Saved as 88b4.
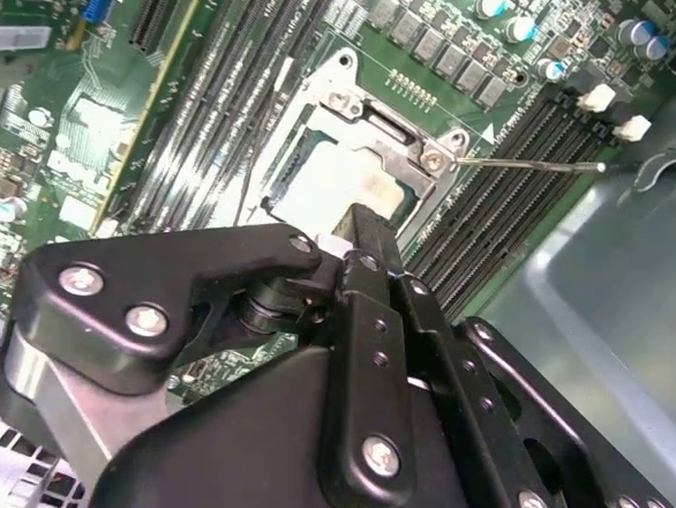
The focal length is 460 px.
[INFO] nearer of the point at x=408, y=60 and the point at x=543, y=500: The point at x=543, y=500
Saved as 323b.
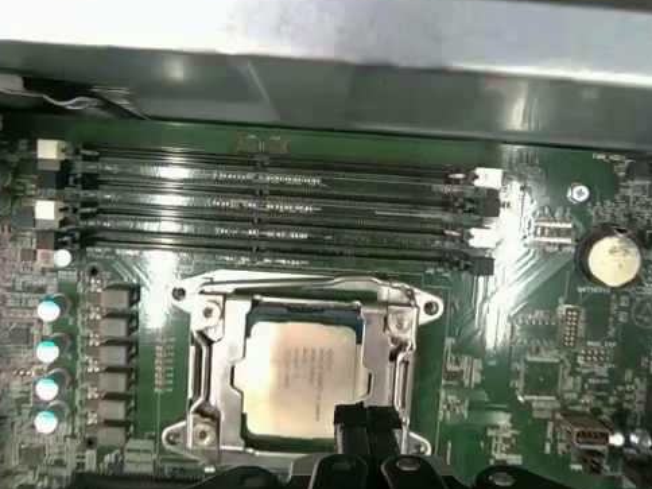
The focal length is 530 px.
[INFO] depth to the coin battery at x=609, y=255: 19.9 centimeters
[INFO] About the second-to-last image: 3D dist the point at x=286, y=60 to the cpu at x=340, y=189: 5.5 centimeters
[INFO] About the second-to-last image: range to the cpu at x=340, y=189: 19.5 centimeters
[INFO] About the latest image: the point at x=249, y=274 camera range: 20.2 centimeters
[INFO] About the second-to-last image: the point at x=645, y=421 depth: 13.8 centimeters
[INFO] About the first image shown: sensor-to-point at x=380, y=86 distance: 18.4 centimeters
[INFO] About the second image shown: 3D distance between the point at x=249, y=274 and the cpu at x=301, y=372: 4.1 centimeters
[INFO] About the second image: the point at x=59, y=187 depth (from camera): 18.4 centimeters
